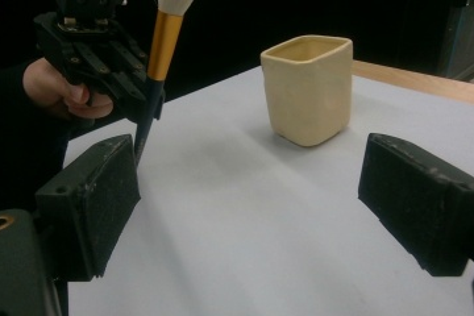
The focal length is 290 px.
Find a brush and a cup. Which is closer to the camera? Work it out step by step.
Brush: pixel (163, 42), depth: about 17.7 cm
Cup: pixel (306, 63), depth: about 28.8 cm
Depths: 17.7 < 28.8
Closer: brush
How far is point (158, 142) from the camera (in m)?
0.45
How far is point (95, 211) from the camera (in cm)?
6.9
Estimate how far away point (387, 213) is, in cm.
8.6
